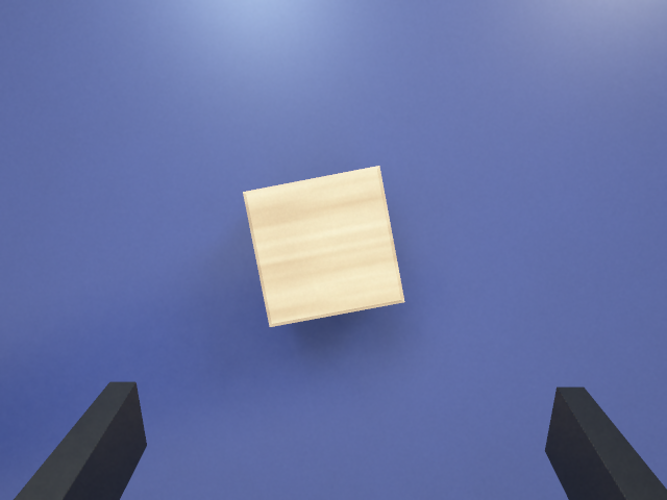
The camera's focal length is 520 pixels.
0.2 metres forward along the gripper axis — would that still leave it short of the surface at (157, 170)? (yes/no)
No.
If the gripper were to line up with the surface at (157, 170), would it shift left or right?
Left.
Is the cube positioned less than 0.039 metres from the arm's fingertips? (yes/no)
No.
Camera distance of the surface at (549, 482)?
0.227 metres.
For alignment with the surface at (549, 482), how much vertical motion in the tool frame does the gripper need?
0.111 metres down.
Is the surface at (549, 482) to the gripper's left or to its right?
Right.
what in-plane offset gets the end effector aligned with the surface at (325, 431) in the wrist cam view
0.008 metres left / 0.090 metres down.
